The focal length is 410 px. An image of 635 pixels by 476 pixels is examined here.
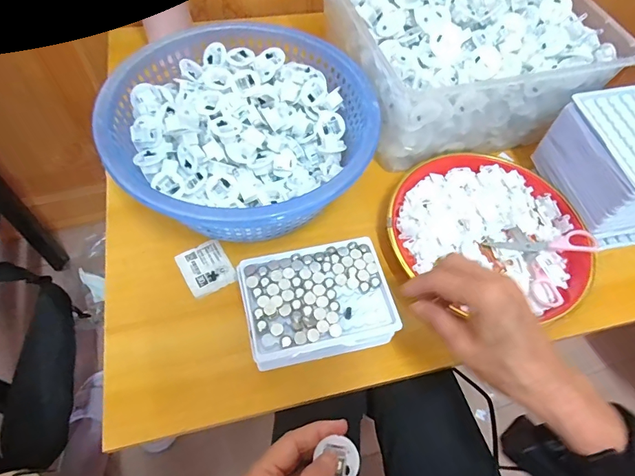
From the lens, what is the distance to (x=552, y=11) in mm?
472

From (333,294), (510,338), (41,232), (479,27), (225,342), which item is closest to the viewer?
(510,338)

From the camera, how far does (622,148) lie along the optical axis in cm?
42.2

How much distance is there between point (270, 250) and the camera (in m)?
0.462

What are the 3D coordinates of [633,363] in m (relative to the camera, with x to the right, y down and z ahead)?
(0.739, 0.294, 0.972)

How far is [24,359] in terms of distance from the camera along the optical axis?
58.2cm

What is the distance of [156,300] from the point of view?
406mm

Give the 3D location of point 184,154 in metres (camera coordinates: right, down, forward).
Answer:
(-0.144, -0.090, 0.448)

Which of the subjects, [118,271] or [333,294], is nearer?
[333,294]

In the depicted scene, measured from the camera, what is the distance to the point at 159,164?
43.7cm

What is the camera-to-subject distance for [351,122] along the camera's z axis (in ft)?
1.548

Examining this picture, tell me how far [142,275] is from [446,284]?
0.299 m

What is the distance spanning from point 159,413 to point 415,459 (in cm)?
25.2

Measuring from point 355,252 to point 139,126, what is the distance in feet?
0.852

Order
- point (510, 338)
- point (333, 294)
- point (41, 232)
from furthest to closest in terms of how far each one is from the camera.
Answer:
point (41, 232)
point (333, 294)
point (510, 338)

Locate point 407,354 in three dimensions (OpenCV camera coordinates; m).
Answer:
(0.086, 0.111, 0.396)

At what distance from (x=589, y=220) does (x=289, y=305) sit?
344 mm

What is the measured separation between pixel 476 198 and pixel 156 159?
1.191 ft

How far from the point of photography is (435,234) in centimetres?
46.6

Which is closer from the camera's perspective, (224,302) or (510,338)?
(510,338)

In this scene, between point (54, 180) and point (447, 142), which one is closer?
point (447, 142)

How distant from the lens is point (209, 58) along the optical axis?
1.602ft

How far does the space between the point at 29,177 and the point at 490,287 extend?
3.041 feet
